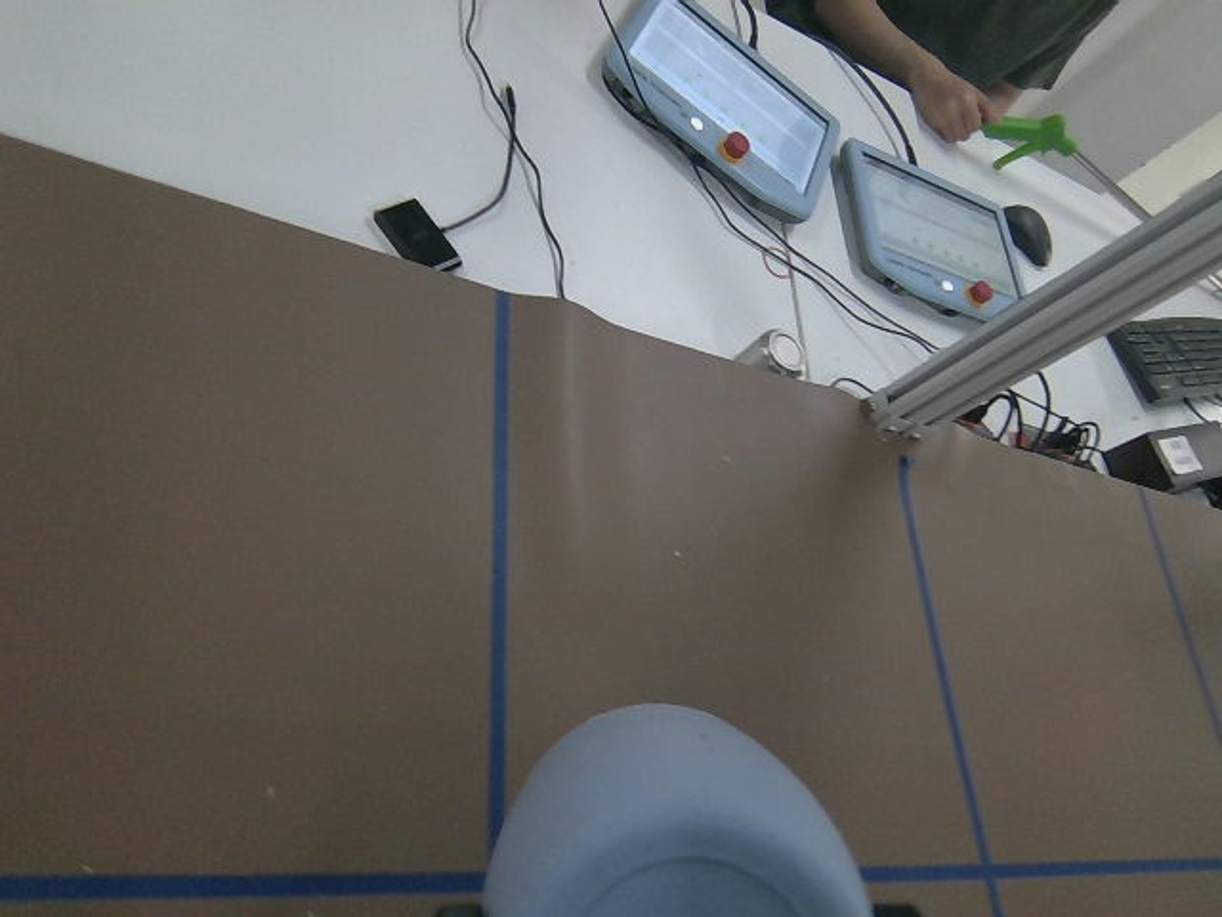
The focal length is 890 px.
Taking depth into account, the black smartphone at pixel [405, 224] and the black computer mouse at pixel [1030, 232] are 95.6 cm apart.
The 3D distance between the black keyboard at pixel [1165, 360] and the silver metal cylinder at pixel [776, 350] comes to 78.2 cm.
